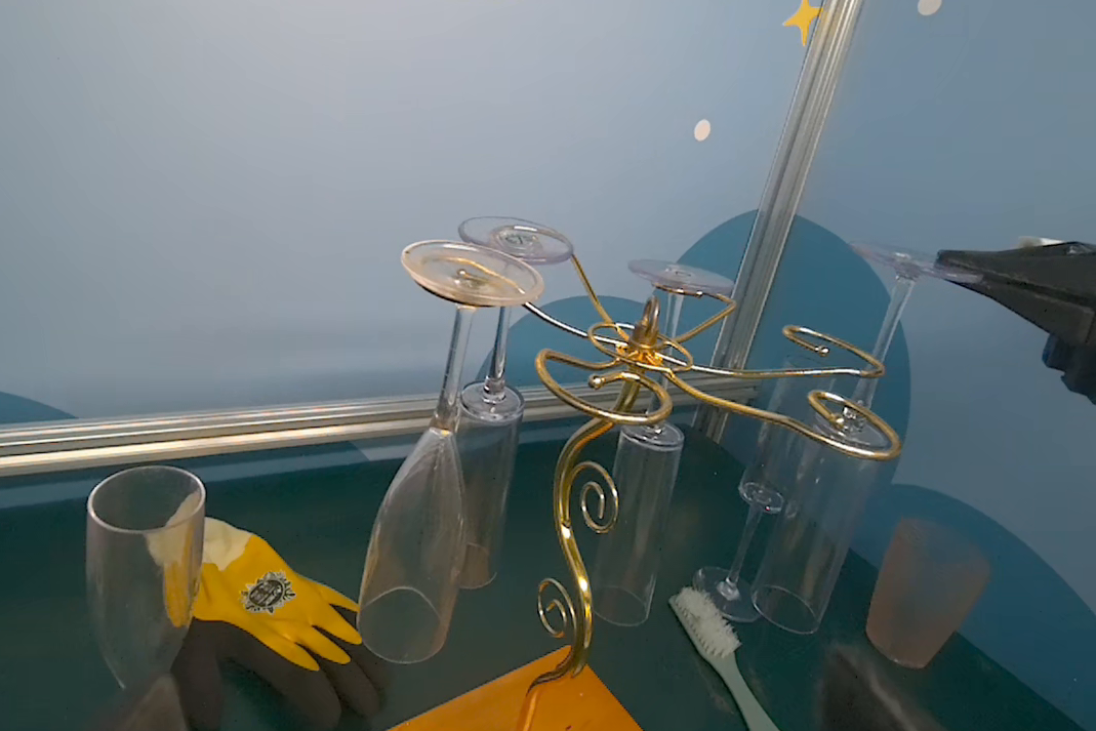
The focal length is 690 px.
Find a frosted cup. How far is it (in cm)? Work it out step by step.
Location: (930, 575)
Edge pixels: (890, 658), (953, 531)
Size in pixels = √((953 − 890)² + (658 − 531)²) = 142 px
Real size ≈ 13.1 cm
Depth = focal length × real size / size in pixels = 690 × 13.1 / 142 = 63.7 cm
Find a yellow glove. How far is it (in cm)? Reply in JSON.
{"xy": [253, 593], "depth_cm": 54.6}
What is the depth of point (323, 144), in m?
0.63
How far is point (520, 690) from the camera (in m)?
0.53
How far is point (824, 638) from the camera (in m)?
0.68
